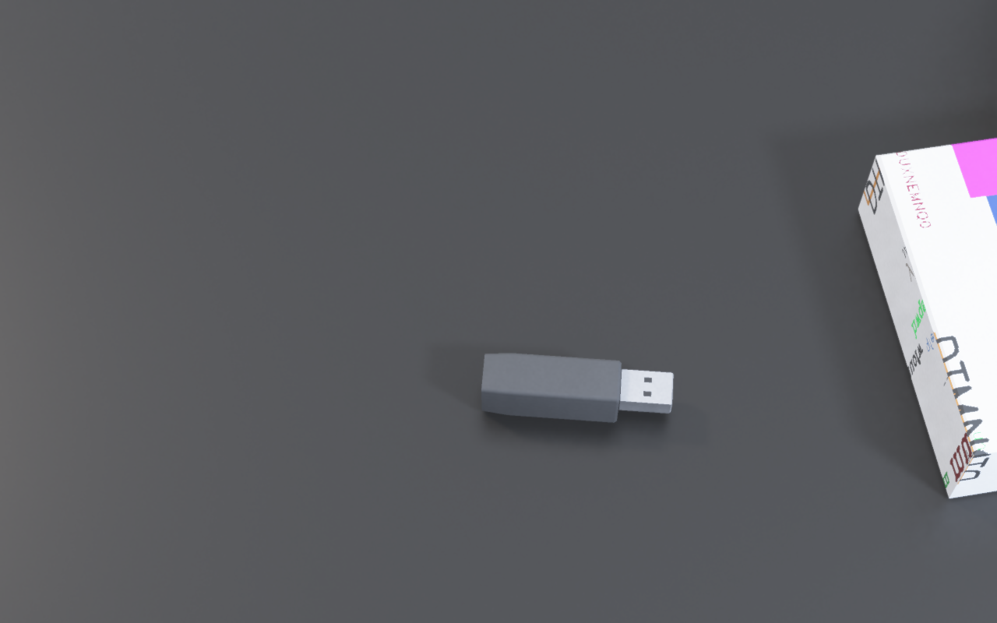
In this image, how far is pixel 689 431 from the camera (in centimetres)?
40.7

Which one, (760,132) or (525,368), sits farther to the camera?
(760,132)

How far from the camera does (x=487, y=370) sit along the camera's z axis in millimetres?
401

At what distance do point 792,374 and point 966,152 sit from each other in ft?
0.22

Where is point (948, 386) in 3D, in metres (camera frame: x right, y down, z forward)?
(0.098, 0.016, 0.387)

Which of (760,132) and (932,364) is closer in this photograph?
(932,364)

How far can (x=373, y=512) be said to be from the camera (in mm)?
397

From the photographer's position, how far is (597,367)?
15.77 inches

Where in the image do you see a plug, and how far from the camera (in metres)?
(570, 388), 0.398 metres

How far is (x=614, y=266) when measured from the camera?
1.404 feet

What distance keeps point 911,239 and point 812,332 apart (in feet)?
0.11

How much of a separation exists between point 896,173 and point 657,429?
0.267 ft

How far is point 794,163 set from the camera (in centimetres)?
44.2

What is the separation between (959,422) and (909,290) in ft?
0.12

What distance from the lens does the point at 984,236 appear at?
0.40 metres

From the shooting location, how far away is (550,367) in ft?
1.31

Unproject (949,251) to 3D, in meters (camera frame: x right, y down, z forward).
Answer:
(0.102, -0.013, 0.400)

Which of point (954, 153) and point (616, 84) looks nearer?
point (954, 153)
